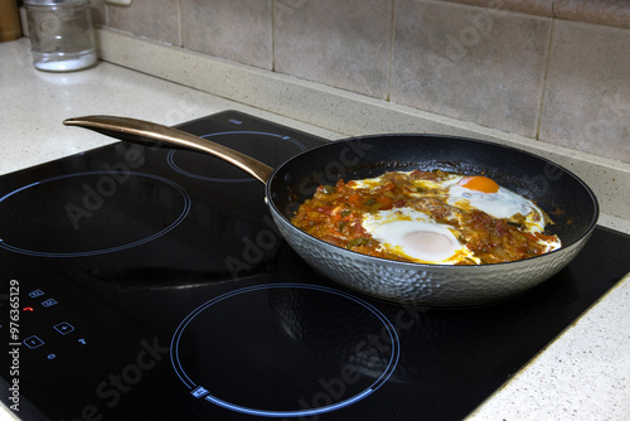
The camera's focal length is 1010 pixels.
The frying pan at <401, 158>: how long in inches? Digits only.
18.0
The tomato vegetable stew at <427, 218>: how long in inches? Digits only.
8.5
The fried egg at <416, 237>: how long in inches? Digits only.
3.8
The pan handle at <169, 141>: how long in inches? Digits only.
7.5
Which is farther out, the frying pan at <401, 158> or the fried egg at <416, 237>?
frying pan
